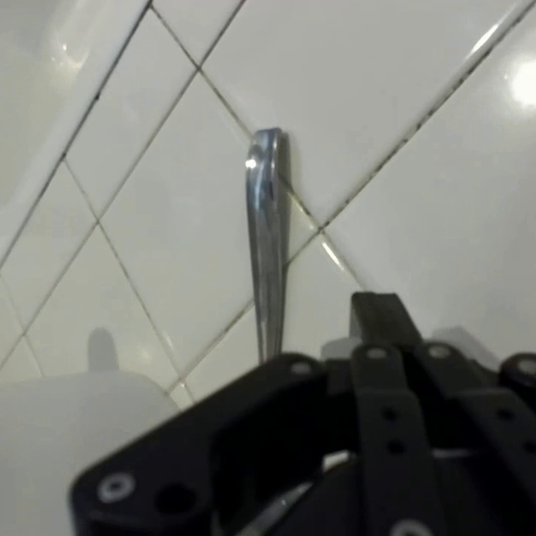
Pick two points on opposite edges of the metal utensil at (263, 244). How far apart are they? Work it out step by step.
True size ≈ 1.6 cm
Endpoints: (250, 245), (287, 244)
Size in pixels = sqrt((287 - 250)^2 + (245 - 244)^2) = 37 px
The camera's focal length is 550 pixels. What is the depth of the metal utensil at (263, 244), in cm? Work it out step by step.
Distance from the camera = focal length * true size / size in pixels = 550 * 1.6 / 37 = 23.8 cm
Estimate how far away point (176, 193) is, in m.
0.279
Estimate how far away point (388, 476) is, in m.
0.081
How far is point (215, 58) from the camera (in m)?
0.261
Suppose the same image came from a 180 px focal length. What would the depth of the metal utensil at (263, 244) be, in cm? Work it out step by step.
Distance from the camera = focal length * true size / size in pixels = 180 * 1.6 / 37 = 7.8 cm
